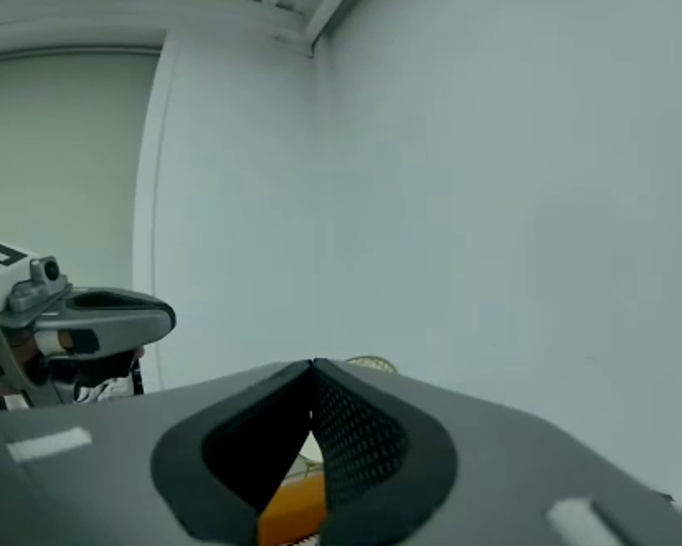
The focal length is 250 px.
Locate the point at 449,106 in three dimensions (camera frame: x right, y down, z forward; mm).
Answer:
(446, -644, 827)

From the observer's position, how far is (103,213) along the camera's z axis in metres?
1.220

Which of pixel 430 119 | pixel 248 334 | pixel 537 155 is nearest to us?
pixel 537 155

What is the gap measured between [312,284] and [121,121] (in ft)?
6.069

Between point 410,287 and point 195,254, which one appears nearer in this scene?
point 410,287

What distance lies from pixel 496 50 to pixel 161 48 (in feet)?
7.460

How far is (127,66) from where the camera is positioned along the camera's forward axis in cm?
112.8

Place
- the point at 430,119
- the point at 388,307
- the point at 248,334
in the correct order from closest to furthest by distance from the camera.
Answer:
the point at 430,119 → the point at 388,307 → the point at 248,334

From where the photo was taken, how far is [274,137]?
1522 mm

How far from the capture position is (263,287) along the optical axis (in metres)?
1.561

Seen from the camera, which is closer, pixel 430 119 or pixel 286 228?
pixel 430 119

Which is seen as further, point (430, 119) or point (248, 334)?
point (248, 334)

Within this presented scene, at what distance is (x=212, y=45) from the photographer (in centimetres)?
123.8

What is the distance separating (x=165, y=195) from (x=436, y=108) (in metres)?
1.523

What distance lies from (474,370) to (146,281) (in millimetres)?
1689

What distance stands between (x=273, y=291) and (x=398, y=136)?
1176 millimetres

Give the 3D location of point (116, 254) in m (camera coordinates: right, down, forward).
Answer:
(-1.485, -0.085, 1.291)

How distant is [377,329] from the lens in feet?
4.008

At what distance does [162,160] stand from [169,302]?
880 millimetres

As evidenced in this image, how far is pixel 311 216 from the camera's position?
5.496ft

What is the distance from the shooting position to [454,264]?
2.924 ft

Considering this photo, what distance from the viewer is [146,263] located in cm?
122.9

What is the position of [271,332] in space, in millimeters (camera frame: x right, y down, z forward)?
(-452, 399, 1603)
